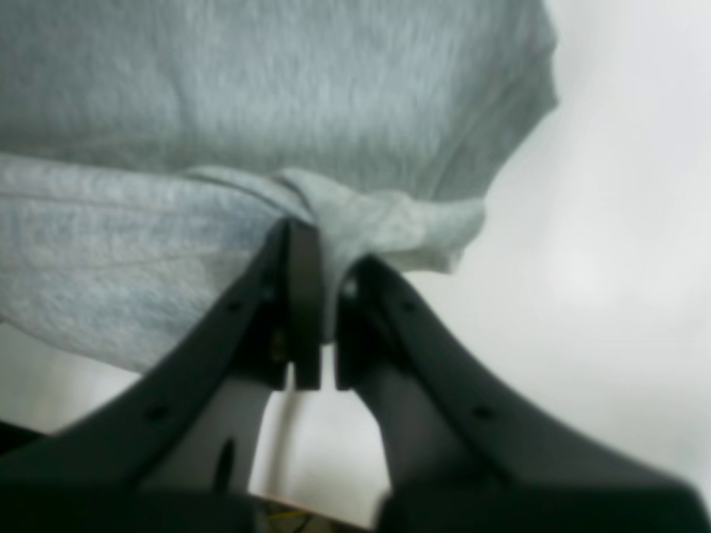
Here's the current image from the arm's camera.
1. please estimate depth for the point at 683,315
Use mm. Roughly is fine. Return JSON.
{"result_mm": 165}
2. nearer the camera? the point at 87,360 or the point at 669,21
Return JSON.
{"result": "point at 669,21"}
3. camera to the point at 129,455 longer than camera to the point at 396,323? Return JSON.
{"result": false}
4. what depth is the point at 580,308 at
Use mm. Roughly is fine. Return JSON.
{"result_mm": 173}
5. What's the depth to the point at 637,59, in mm? Roughly is fine. Return JSON.
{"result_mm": 173}
